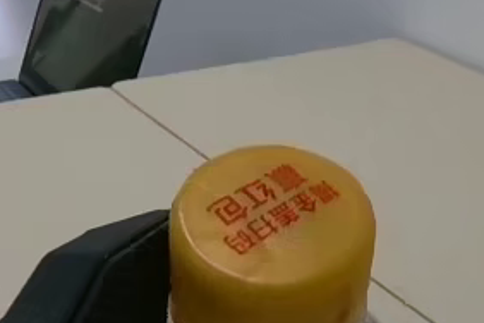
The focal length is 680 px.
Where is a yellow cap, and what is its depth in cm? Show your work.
Pixel: (272, 222)
Endpoints: (172, 262), (371, 262)
Span in pixels = 371 - 172 = 199 px
Real span ≈ 2.5 cm
Distance from the camera = focal length × real span / span in pixels = 680 × 2.5 / 199 = 8.5 cm
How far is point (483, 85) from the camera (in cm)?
73.6
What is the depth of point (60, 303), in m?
0.070
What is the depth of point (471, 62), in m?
0.779
